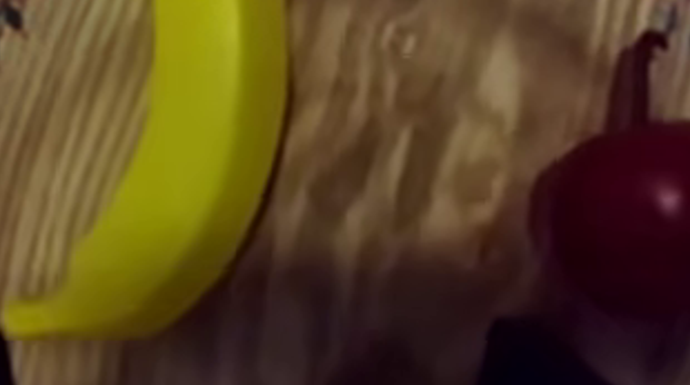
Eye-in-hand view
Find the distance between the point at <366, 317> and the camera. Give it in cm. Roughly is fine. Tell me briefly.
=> It's about 24 cm away.
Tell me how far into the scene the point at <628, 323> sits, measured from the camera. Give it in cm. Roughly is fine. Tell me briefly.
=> I'd estimate 23 cm.
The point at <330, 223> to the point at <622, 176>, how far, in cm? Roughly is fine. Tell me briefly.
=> Looks like 9 cm.
